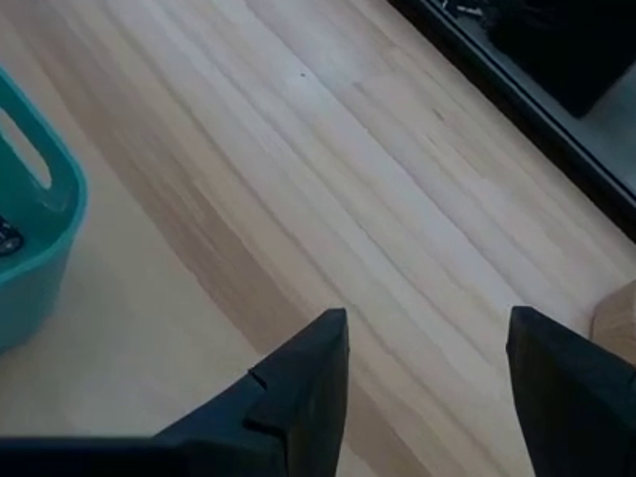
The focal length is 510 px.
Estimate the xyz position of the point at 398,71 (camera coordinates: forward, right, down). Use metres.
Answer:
(0.368, 0.058, -0.120)

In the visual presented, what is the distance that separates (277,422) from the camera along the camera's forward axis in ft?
0.206

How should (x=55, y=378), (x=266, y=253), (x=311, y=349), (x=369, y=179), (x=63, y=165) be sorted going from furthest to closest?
(x=369, y=179) → (x=266, y=253) → (x=55, y=378) → (x=63, y=165) → (x=311, y=349)

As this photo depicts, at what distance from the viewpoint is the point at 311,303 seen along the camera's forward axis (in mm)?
234

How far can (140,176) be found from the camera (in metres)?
0.243

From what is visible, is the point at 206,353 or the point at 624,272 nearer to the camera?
the point at 206,353

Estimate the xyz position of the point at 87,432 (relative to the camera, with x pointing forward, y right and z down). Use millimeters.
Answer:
(178, -76, 64)

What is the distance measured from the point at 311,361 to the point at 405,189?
0.229m

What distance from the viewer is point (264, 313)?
0.735 feet

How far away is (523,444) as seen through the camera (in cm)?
22.7

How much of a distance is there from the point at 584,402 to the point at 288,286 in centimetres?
17.5

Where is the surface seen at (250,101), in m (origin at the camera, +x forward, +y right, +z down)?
(0.296, -0.037, -0.077)

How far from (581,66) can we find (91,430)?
2.381m

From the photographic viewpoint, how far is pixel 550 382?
0.258 feet

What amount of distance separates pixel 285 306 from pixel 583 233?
0.738ft

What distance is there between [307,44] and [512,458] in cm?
27.6

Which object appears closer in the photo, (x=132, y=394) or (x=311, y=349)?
(x=311, y=349)

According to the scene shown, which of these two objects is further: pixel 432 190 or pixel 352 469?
pixel 432 190

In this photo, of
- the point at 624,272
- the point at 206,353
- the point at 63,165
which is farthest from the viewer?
the point at 624,272

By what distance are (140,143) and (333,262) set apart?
108 mm

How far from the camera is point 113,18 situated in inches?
11.71

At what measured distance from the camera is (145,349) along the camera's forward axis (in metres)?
0.200

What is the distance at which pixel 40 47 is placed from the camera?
26.7 cm
